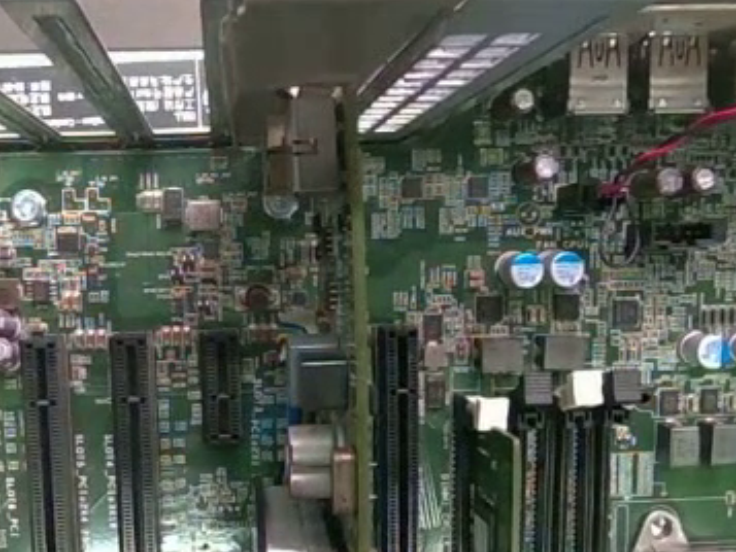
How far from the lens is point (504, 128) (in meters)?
0.20

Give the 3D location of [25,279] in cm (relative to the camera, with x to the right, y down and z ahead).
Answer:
(-7.9, 0.0, 18.0)

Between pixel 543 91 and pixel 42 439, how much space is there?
139mm

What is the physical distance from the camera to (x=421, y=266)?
0.645ft

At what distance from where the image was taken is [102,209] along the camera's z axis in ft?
0.60

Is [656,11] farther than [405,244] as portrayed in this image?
No

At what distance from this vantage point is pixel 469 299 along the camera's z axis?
19.9cm

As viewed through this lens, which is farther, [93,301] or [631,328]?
[631,328]

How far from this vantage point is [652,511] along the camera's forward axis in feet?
0.68

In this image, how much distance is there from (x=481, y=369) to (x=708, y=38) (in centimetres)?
8.6

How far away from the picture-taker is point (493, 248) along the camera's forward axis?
200 mm

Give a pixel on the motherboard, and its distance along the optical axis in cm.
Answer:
(192,279), 18.7 cm

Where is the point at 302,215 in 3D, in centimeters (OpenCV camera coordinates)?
(-1.6, -1.4, 19.2)

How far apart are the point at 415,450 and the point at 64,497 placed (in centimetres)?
8.3

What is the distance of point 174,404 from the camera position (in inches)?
7.34

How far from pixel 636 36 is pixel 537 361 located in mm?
75

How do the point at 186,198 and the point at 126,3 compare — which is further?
the point at 186,198

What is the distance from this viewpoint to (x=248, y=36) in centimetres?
9.8

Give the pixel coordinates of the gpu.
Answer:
[351,454]
